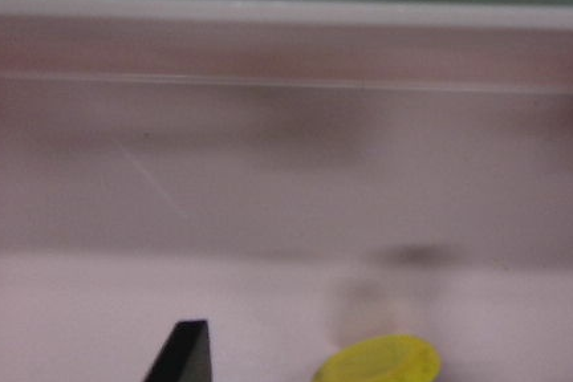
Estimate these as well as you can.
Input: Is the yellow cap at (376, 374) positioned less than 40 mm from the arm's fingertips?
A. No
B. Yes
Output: B
